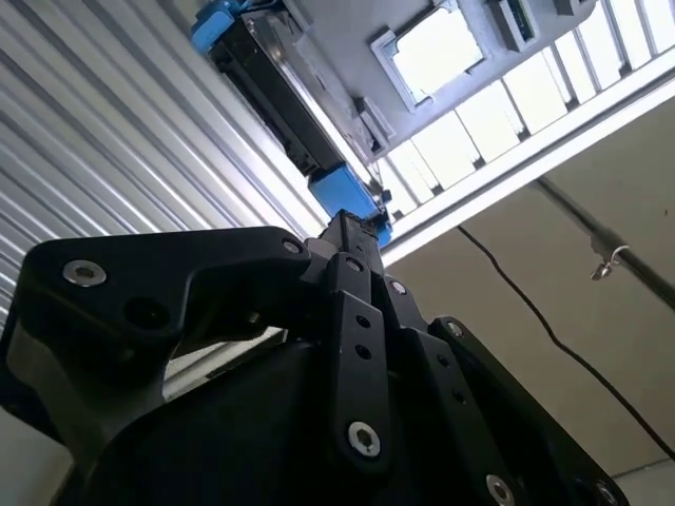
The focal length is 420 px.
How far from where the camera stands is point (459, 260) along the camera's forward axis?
1263 millimetres

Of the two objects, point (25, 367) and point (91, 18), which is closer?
point (25, 367)

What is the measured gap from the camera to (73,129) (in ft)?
1.063

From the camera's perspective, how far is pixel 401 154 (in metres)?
0.338

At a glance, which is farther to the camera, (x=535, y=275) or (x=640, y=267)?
(x=535, y=275)

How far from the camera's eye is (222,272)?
88 millimetres

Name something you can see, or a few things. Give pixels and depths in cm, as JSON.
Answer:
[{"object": "disk", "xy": [280, 89], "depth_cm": 16.5}]

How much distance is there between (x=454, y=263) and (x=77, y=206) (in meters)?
1.082

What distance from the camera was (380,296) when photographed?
116 millimetres

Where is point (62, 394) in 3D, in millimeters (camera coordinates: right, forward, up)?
(-42, 63, -21)

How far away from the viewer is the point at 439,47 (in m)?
0.276

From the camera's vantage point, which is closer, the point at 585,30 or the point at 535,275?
the point at 585,30

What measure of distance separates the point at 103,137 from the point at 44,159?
0.186ft

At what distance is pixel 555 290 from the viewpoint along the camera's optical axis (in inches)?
44.43

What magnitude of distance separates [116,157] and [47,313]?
1.046 feet

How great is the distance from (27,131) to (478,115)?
1.158ft

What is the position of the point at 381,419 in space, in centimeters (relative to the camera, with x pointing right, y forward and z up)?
(0.7, 6.8, -2.7)

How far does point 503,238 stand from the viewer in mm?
1082
